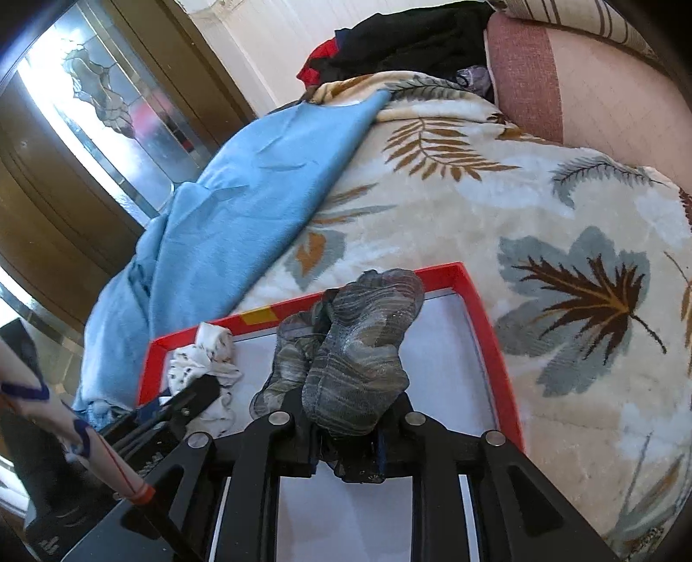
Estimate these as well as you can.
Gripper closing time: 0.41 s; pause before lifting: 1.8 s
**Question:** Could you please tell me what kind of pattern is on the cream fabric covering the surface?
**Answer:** A leaf pattern

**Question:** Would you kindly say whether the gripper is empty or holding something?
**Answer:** The gripper is holding a bunched-up grey striped fabric item.

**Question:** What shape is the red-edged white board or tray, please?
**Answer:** It looks rectangular.

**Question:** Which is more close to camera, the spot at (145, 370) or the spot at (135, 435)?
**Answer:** The spot at (135, 435).

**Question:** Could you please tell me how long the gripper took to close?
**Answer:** 0.41 s

